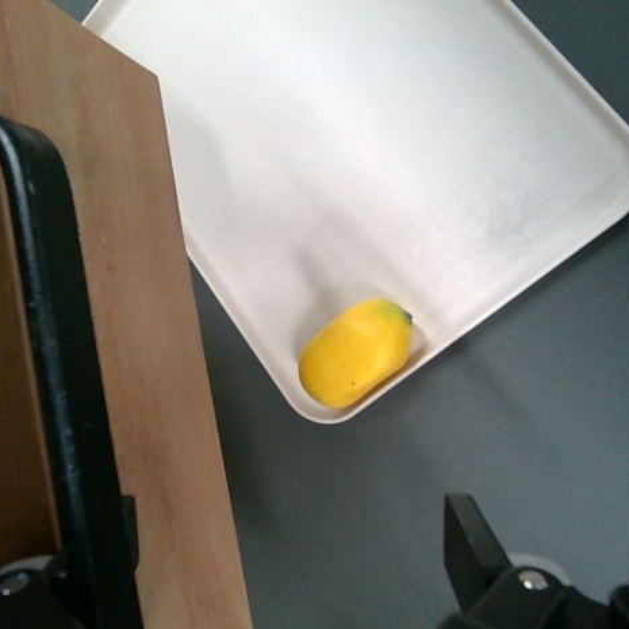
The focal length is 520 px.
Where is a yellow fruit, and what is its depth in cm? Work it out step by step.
Location: (352, 356)
Edge pixels: (307, 393), (407, 313)
Span in pixels = √((407 − 307)² + (393 − 313)²) = 128 px
True span ≈ 8.1 cm
Depth = focal length × true span / span in pixels = 520 × 8.1 / 128 = 32.9 cm
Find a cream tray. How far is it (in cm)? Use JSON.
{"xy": [421, 137], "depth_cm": 33.6}
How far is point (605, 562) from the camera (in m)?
0.311
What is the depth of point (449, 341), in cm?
32.7
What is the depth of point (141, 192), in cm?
20.3
